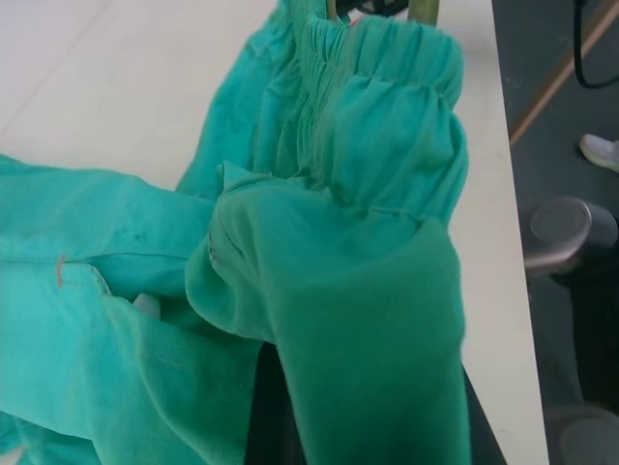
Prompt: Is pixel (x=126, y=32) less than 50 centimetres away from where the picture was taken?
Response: Yes

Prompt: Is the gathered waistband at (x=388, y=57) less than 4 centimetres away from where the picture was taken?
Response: No

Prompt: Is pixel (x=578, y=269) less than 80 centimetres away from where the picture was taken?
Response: Yes

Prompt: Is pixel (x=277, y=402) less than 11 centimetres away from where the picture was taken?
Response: Yes

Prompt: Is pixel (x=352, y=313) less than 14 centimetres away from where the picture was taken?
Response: Yes

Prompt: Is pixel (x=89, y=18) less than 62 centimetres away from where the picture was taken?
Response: Yes

